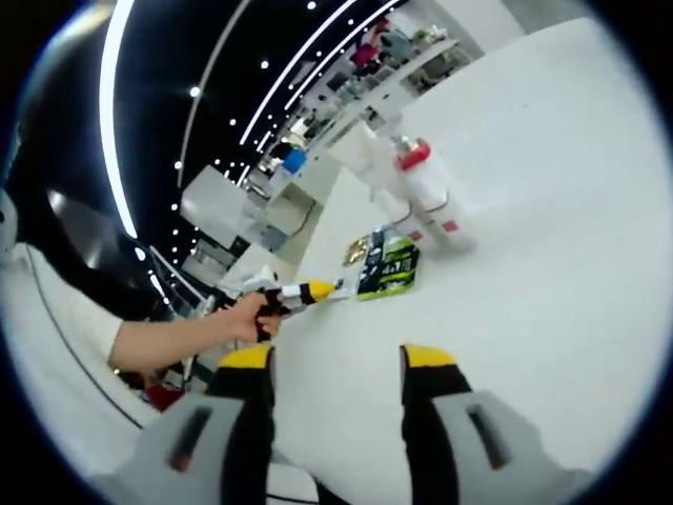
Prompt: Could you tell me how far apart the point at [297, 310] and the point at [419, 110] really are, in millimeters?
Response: Roughly 784 mm in a straight line.

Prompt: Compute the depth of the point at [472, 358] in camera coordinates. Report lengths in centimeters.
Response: Approximately 16.5 cm.

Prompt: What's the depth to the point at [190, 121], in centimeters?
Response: The camera is 237.0 cm from the point at [190, 121].

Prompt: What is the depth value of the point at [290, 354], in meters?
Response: It's 0.427 m away.

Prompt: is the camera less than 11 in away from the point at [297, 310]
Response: no

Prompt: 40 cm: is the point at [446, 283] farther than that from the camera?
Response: no

